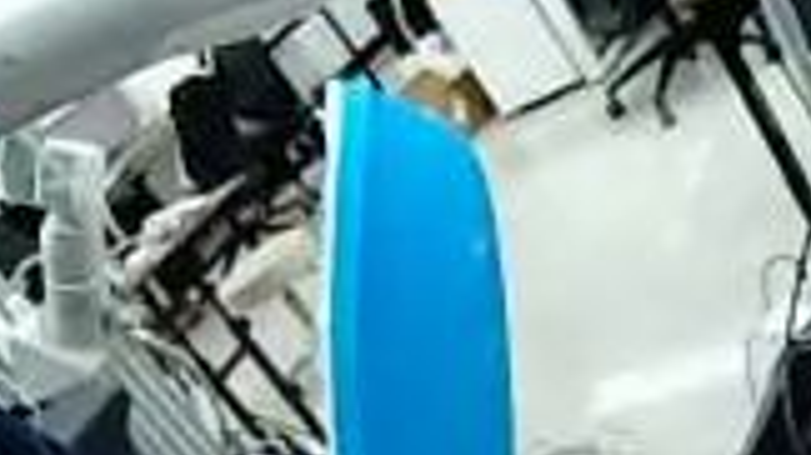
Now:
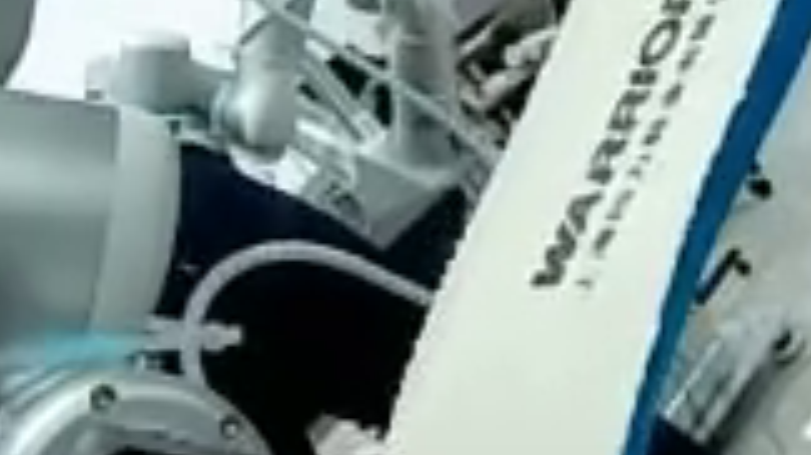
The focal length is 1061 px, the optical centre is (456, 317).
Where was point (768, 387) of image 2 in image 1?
out of view
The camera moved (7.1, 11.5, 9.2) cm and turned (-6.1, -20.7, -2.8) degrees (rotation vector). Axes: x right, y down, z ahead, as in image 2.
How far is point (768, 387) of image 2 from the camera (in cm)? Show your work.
Match in image 1: out of view, so can't triangulate
Depth: about 204.6 cm
